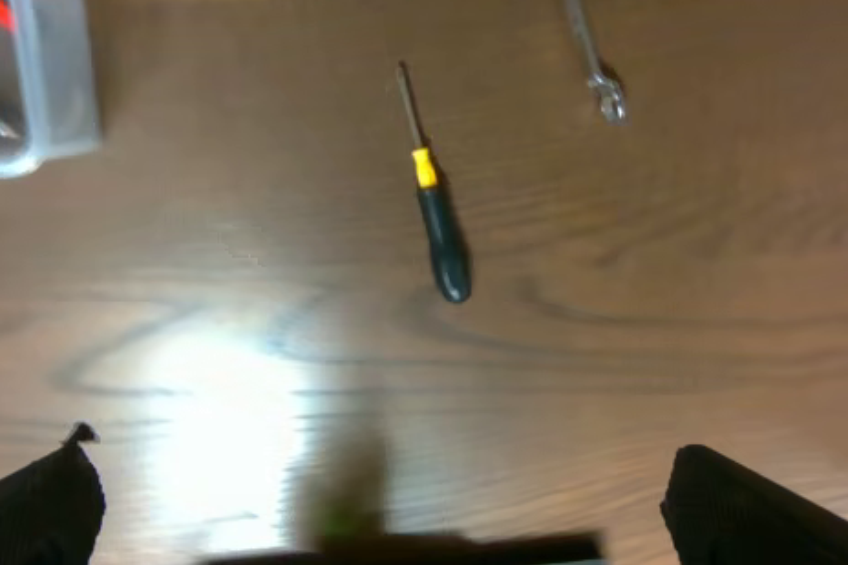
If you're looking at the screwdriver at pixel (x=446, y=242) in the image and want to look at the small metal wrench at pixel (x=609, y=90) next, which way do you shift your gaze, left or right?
right
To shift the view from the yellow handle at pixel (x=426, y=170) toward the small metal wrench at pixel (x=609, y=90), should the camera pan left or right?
right
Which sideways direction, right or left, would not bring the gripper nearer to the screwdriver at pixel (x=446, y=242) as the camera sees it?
left
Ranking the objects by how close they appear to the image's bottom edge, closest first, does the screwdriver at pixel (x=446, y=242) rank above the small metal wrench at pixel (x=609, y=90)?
yes
